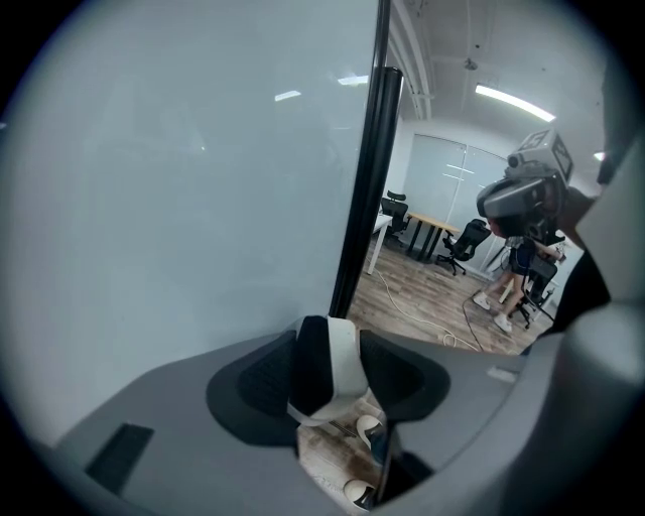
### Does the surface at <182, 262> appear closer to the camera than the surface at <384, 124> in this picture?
yes

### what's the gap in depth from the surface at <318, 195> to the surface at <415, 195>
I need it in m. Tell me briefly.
Looks like 2.56 m.

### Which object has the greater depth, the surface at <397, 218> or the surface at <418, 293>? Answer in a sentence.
The surface at <397, 218> is further away.

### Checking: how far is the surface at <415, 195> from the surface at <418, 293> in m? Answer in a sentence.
It comes to 2.02 m.

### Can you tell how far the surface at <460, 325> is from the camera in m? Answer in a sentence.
I'd say 1.33 m.

